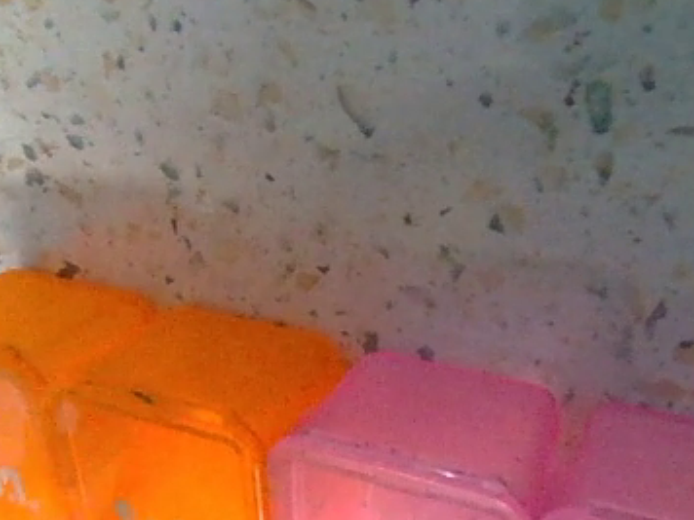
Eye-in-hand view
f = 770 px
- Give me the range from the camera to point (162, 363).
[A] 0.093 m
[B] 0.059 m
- A
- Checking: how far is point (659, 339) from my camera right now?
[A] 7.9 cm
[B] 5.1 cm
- A
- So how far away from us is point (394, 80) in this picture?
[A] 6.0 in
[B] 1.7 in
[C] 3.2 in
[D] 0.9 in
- C
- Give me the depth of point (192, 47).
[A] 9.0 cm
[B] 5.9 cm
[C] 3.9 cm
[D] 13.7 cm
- A
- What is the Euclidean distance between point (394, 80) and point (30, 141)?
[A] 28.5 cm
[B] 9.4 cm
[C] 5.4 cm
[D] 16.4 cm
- C
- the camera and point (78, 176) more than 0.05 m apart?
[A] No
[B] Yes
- B
